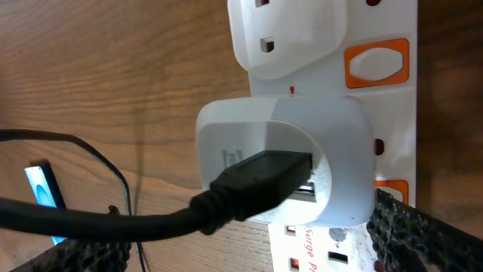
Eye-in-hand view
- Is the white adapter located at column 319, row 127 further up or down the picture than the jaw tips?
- In the picture, the white adapter located at column 319, row 127 appears further up.
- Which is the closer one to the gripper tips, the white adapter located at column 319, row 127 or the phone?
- The closer one is the white adapter.
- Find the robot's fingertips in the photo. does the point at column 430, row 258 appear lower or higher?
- In the photo, the point at column 430, row 258 appears lower than the robot's fingertips.
